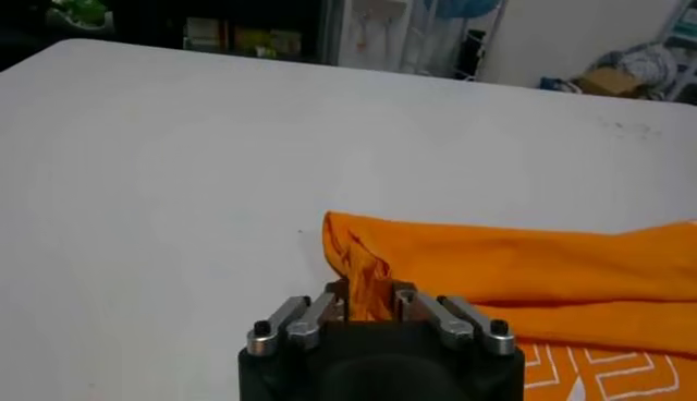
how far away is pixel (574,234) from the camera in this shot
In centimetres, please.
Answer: 28.4 centimetres
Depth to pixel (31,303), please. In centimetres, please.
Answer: 19.2 centimetres
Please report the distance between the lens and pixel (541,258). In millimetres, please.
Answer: 260 millimetres
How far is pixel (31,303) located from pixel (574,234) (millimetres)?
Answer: 365 millimetres
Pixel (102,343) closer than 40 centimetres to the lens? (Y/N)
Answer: Y
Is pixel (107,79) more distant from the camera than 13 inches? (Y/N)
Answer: Y
